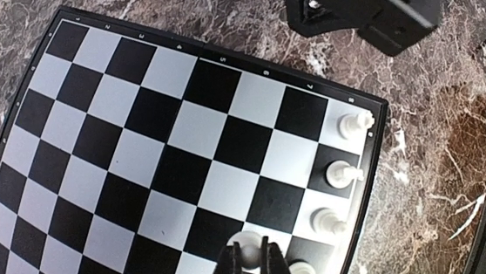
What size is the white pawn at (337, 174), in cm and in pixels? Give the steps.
Physical size ≈ 2.0 cm
Opposite edges: (327, 179), (356, 167)
Size in pixels = √((356 − 327)² + (179 − 167)²) = 31 px
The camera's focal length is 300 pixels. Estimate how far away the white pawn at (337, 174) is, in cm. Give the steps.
Depth = focal length × physical size ÷ size in pixels = 300 × 2.0 ÷ 31 = 19.4 cm
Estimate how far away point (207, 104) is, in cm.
19.9
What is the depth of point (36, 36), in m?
0.228
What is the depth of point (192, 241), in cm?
17.2
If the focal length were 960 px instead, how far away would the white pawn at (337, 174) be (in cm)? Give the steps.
Depth = focal length × physical size ÷ size in pixels = 960 × 2.0 ÷ 31 = 61.9 cm
